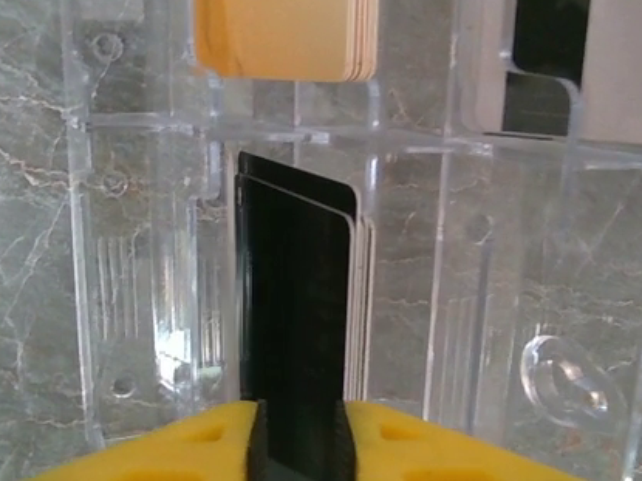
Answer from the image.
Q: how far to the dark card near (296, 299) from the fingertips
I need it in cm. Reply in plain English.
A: Roughly 3.7 cm.
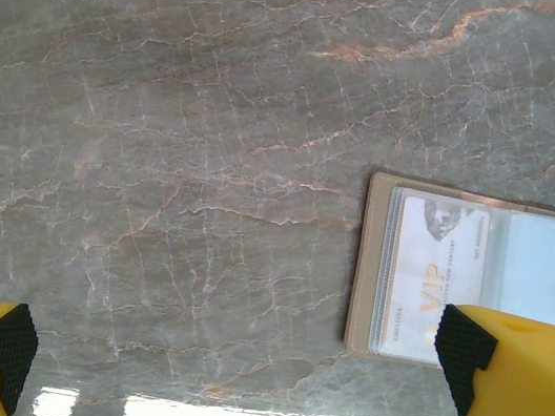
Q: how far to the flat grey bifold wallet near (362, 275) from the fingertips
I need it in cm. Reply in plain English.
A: Roughly 16.6 cm.
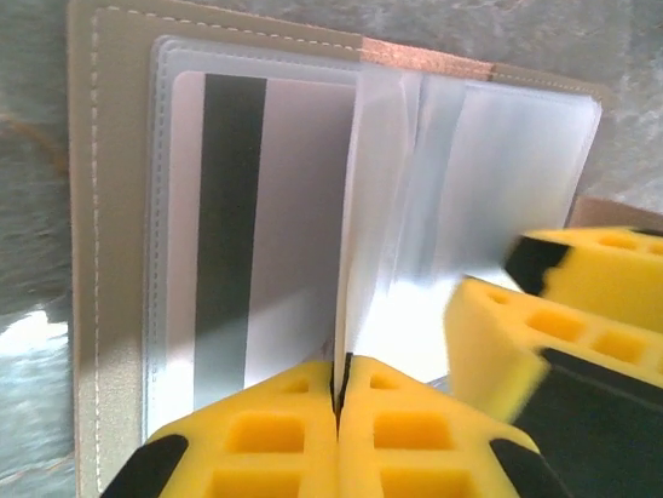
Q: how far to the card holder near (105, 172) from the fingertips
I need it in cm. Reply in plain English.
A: Roughly 6.0 cm.
